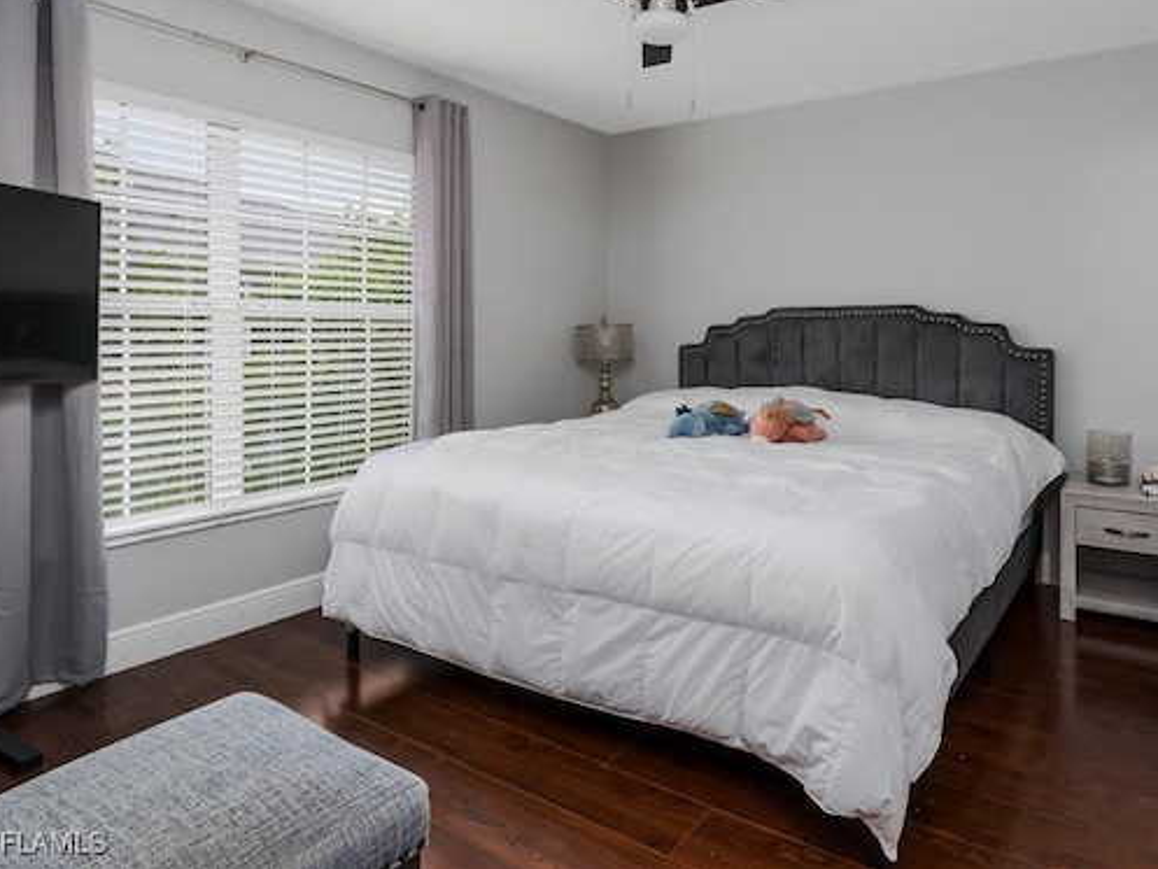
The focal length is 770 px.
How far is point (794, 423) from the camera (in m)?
3.158
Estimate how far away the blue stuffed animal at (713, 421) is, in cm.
336.1
